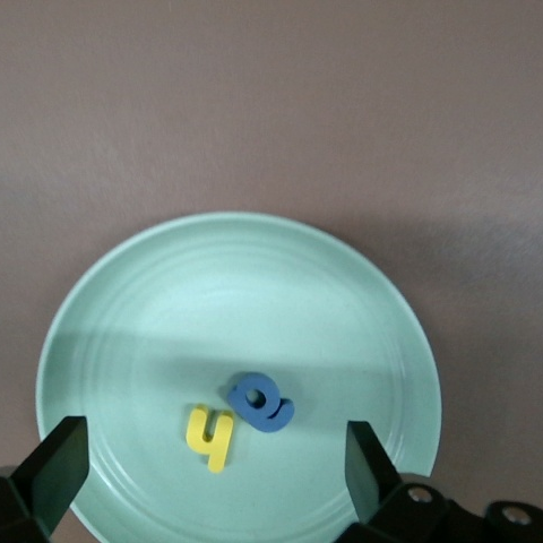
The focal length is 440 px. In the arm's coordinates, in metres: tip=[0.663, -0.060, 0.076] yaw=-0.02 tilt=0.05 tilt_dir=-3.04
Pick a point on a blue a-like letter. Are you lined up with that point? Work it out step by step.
Blue a-like letter: at (263, 403)
Where the gripper would land: (232, 379)
Gap right in the image ≈ 0.016 m
Gap up in the image ≈ -0.013 m
Image right, in the arm's axes = (cos(yaw), sin(yaw)) = (cos(-0.02), sin(-0.02)) = (1.000, -0.020)
Image up, in the arm's axes = (-sin(yaw), cos(yaw)) = (0.020, 1.000)
Move = gap right × image right + gap up × image up = 0.016 × (1.000, -0.020) + (-0.013) × (0.020, 1.000) = (0.016, -0.013) m
Goal = tip + move = (0.663, -0.060) + (0.016, -0.013) = (0.679, -0.073) m
Length of the move = √(0.016² + (-0.013)²) = 0.021 m
Lined up (within 0.02 m)? 0.021 ≥ 0.02, so no
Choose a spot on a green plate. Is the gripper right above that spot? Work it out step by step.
Green plate: at (218, 266)
Where the gripper would land: (232, 379)
Gap right in the image ≈ -0.005 m
Gap up in the image ≈ 0.062 m
Image right, in the arm's axes = (cos(yaw), sin(yaw)) = (cos(-0.02), sin(-0.02)) = (1.000, -0.020)
Image up, in the arm's axes = (-sin(yaw), cos(yaw)) = (0.020, 1.000)
Move = gap right × image right + gap up × image up = -0.005 × (1.000, -0.020) + 0.062 × (0.020, 1.000) = (-0.004, 0.062) m
Goal = tip + move = (0.663, -0.060) + (-0.004, 0.062) = (0.659, 0.002) m
Length of the move = √((-0.004)² + 0.062²) = 0.062 m
Lined up (within 0.02 m)? 0.062 ≥ 0.02, so no
